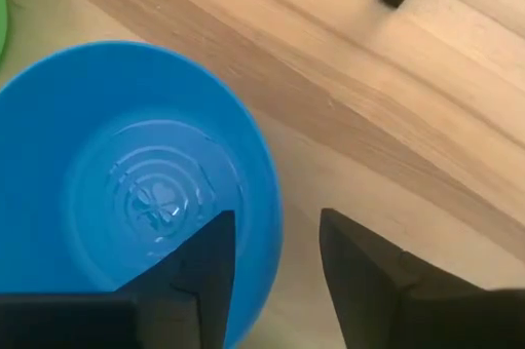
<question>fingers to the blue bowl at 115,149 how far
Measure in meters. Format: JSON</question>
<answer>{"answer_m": 0.086}</answer>
